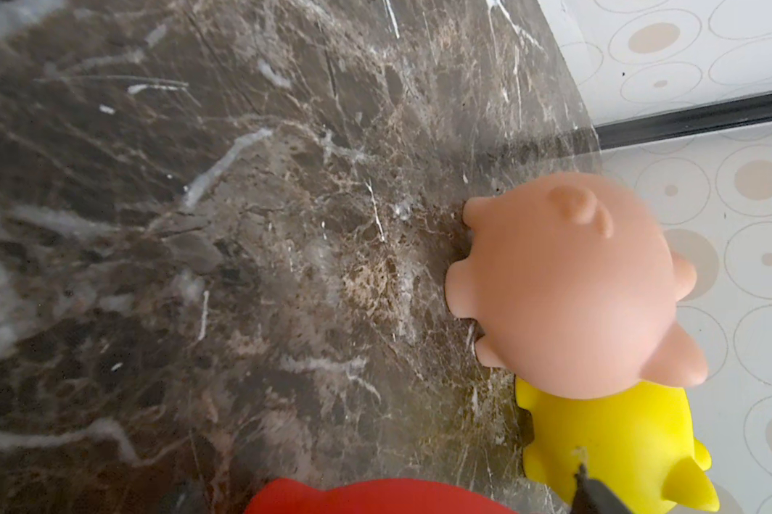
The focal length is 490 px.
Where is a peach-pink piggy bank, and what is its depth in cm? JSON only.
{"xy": [571, 280], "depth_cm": 22.2}
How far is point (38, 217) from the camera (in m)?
0.100
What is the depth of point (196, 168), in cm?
13.3
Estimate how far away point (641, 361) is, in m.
0.235
